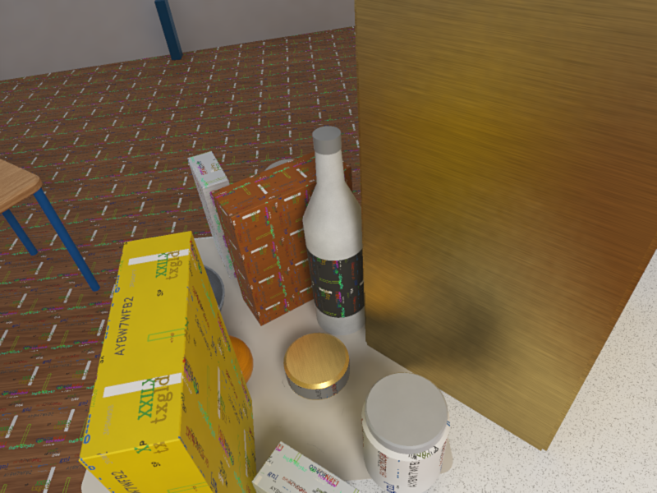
Q1. Does the box at (168, 382) appear closer to the camera than the spot at pixel (441, 209) in this picture?
A1. yes

Q2. What distance separates the spot at pixel (310, 301) from the box at (168, 382)? I need it in millimetres.
A2. 430

Q3. Compared with the bottle at (334, 241), is the jar at (404, 432) closer to the camera?
A3. yes

Q4. Which is closest to the camera between the spot at pixel (310, 301) and the spot at pixel (445, 194)?
A4. spot at pixel (445, 194)

Q5. Depth check: which is nearer the camera, the spot at pixel (457, 89) or the spot at pixel (293, 276)?
A5. spot at pixel (457, 89)

Q6. Tell me the distance between the camera and the spot at pixel (565, 347). I need it in millimetres.
A6. 426

Q7. From this vantage point, how far off is the spot at pixel (35, 323)? I need it in millimetres.
A7. 1580

